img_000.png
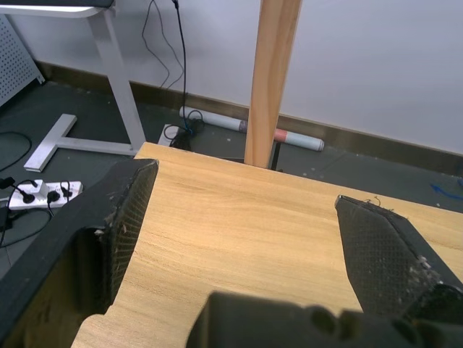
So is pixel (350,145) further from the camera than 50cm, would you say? yes
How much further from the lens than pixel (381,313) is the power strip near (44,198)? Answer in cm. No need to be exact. 91cm
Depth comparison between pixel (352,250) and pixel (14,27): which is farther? pixel (14,27)
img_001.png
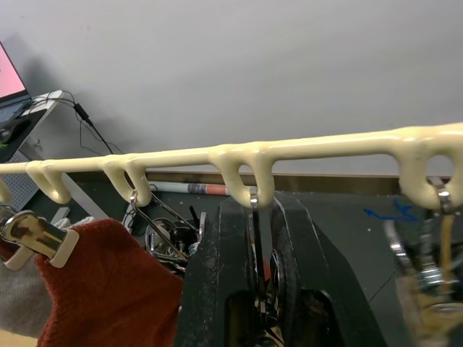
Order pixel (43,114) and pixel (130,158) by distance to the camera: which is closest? pixel (130,158)
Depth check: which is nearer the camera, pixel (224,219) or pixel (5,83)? pixel (224,219)
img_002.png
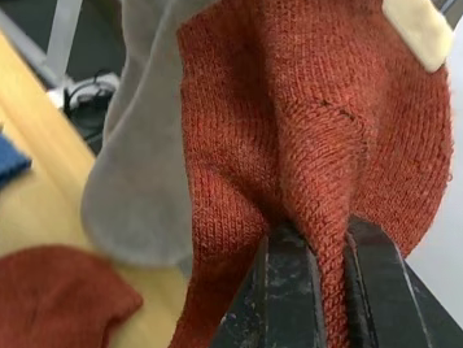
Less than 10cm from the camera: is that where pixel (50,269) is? no
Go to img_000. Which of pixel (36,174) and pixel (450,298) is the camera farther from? pixel (36,174)
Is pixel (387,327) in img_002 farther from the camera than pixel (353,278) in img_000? no
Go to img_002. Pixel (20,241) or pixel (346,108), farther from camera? pixel (20,241)
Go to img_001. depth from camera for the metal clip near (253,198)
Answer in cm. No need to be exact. 8cm
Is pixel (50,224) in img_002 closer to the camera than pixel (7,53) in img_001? yes
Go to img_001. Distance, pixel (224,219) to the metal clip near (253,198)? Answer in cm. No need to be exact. 1cm
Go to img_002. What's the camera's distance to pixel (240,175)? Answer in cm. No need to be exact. 10cm
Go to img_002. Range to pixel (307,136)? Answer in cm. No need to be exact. 9cm
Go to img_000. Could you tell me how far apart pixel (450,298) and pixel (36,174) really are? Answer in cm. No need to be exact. 129cm
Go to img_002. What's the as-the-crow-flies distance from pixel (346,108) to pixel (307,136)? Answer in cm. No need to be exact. 1cm
